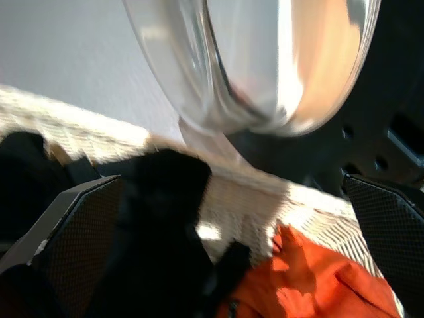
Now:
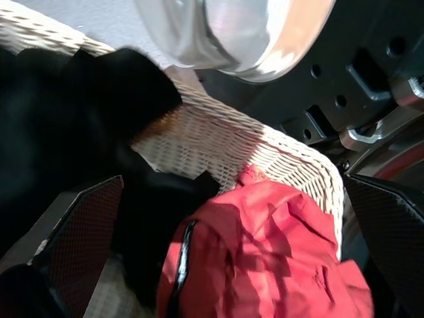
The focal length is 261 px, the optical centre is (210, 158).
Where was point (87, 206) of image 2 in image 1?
on the gripper
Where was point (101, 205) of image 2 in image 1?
on the gripper
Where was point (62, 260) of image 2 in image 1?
on the gripper
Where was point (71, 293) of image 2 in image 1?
on the gripper
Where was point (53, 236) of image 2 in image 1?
on the gripper
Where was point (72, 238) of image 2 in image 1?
on the gripper
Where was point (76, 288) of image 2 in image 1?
on the gripper
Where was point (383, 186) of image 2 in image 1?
on the gripper
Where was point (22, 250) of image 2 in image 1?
on the gripper
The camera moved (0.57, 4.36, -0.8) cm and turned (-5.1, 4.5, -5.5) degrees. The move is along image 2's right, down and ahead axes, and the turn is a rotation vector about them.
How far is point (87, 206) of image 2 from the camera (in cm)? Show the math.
Same point in image 1: it moves with the camera, so can't triangulate
Estimated depth ≈ 7.5 cm
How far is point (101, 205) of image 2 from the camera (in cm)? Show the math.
Same point in image 1: it moves with the camera, so can't triangulate
Estimated depth ≈ 8.4 cm
